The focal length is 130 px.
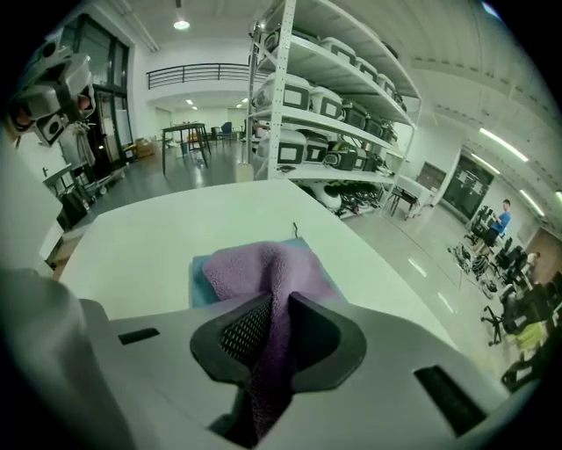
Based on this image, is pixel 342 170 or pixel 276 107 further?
pixel 342 170

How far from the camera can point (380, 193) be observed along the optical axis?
1.870m

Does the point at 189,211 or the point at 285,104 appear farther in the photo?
the point at 285,104

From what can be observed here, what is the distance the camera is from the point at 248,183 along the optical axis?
361 millimetres

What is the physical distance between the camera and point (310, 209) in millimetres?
279

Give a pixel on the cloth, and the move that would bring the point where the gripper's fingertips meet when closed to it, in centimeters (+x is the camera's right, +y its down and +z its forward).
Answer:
(264,268), offset (-0.8, -1.6, 1.0)

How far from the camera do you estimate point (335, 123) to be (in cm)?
71.0

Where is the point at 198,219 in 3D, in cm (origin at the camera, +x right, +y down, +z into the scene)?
(-15.3, -1.4, 21.8)

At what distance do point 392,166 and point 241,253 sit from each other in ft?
18.541

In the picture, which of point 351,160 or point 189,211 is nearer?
point 189,211

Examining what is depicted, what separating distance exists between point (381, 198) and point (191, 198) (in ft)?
8.205

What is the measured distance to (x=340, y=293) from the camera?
0.133 meters

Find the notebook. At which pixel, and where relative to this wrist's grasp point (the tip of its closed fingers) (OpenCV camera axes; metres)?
(200, 273), offset (-0.081, -0.003, 0.020)

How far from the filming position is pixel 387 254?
4.236 ft

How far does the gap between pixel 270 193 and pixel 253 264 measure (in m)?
0.231

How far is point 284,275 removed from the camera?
106 mm

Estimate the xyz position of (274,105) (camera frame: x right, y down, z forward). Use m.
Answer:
(-0.037, -0.619, 0.531)

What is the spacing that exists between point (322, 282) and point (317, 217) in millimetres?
156

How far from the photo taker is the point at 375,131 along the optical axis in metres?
1.006
